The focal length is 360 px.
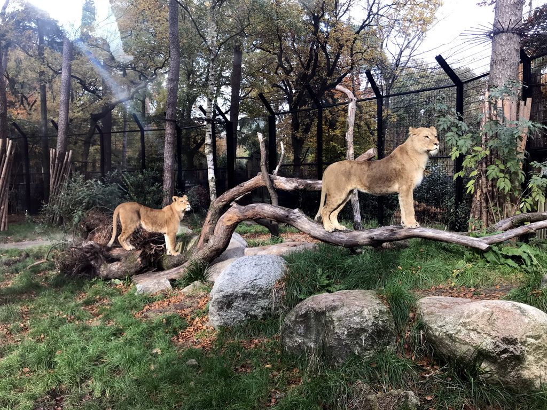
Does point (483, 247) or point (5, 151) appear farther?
point (5, 151)

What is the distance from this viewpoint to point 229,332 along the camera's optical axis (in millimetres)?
4668

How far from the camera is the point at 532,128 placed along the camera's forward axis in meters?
5.05

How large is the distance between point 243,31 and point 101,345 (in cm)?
1349

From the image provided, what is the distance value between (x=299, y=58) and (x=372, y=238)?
43.8 feet

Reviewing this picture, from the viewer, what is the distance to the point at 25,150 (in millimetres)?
15414

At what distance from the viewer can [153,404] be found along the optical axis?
3.53 m

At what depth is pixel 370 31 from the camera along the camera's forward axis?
1650cm

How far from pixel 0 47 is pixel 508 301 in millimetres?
21287

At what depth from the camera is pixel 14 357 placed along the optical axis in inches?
169

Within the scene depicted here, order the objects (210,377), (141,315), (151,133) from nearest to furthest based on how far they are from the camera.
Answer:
(210,377) < (141,315) < (151,133)

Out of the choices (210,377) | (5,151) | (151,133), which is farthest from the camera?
(151,133)

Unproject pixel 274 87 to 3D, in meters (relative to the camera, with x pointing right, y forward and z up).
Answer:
(0.06, 16.95, 5.49)

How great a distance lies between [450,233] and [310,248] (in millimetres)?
2241

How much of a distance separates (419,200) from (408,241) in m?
3.58

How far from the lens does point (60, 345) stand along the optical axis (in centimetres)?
459

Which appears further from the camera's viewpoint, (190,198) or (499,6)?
(190,198)

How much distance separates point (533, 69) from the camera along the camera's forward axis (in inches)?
262

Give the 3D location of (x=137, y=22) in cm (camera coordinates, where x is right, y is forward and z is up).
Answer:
(-673, 1792, 900)

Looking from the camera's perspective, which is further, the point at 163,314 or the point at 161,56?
the point at 161,56

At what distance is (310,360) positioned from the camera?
3.78 m

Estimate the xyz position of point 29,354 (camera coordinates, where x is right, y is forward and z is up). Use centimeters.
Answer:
(-293, 437, -180)

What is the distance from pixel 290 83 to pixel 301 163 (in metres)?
7.53
